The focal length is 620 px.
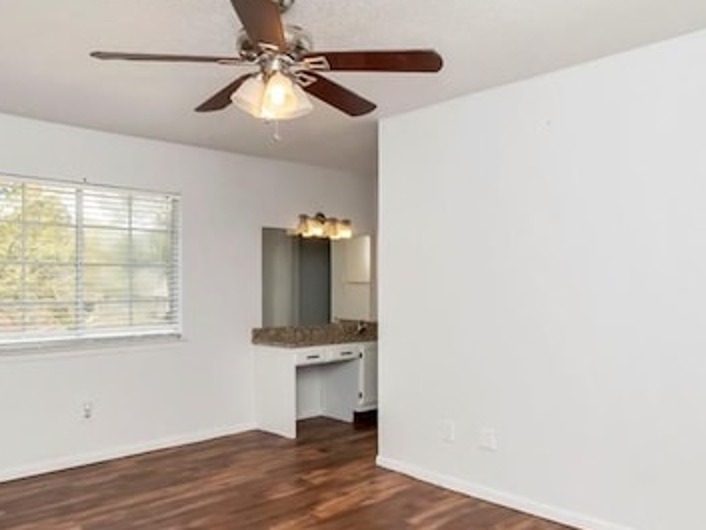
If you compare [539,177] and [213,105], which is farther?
[539,177]

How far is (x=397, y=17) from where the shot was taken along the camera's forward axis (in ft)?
8.99

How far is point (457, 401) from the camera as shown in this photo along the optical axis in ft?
13.0

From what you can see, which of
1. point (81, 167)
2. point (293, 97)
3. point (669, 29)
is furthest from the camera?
point (81, 167)

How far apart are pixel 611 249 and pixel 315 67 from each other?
185cm

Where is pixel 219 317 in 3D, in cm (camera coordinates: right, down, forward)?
(-116, 46, 540)

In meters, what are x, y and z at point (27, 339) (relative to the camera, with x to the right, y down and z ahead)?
(-2.33, 0.54, 4.47)

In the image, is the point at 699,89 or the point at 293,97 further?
the point at 699,89

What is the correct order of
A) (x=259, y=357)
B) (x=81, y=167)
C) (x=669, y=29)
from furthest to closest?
(x=259, y=357)
(x=81, y=167)
(x=669, y=29)

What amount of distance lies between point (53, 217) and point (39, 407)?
1373 millimetres

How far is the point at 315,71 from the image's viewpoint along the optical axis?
2435 mm

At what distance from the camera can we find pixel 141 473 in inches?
170

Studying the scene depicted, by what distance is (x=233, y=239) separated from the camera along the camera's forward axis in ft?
18.2

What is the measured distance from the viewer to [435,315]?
4126 mm

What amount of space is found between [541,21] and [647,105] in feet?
2.48

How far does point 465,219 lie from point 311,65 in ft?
6.16

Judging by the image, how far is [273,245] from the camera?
6.31 m

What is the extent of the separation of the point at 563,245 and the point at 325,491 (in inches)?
82.6

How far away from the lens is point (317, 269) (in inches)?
267

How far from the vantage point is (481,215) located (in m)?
3.89

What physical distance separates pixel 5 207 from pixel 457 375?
10.8ft

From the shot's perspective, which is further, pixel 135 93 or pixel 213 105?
pixel 135 93

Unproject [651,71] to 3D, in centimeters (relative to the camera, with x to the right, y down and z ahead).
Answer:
(146, -94, 314)
